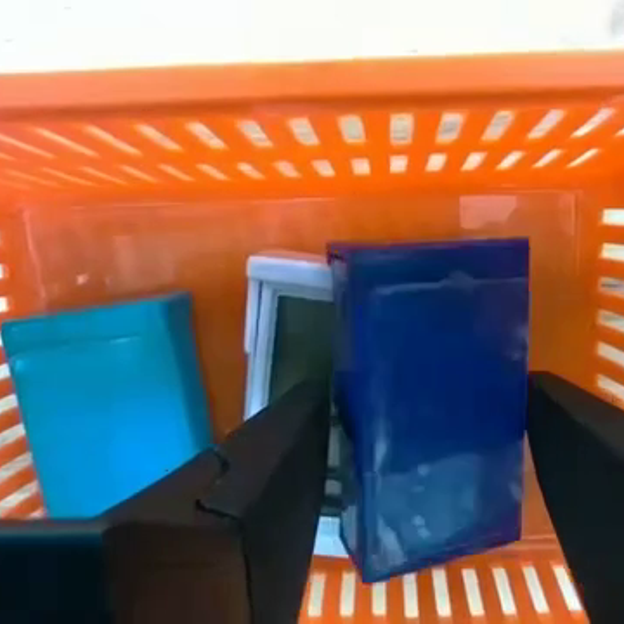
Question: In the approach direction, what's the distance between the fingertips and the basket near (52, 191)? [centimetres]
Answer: 2.3 centimetres

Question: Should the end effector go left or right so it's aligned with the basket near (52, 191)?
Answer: left

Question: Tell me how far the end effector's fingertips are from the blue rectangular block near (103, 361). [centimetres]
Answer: 6.9 centimetres

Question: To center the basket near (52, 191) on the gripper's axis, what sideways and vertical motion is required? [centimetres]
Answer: left: 8.1 centimetres, then up: 3.8 centimetres

